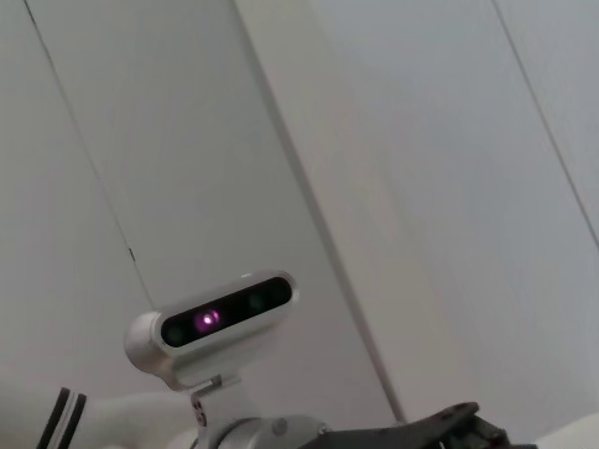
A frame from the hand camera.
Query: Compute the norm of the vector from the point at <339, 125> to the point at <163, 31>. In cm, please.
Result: Around 45.3 centimeters.
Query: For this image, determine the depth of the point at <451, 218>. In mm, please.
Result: The point at <451, 218> sits about 913 millimeters away.
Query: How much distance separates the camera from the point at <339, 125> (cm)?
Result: Roughly 115.4 centimeters.
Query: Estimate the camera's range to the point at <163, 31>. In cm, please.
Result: Estimated at 140.4 centimeters.
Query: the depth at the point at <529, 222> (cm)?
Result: That's 76.8 centimeters.
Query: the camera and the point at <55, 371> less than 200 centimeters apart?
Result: yes
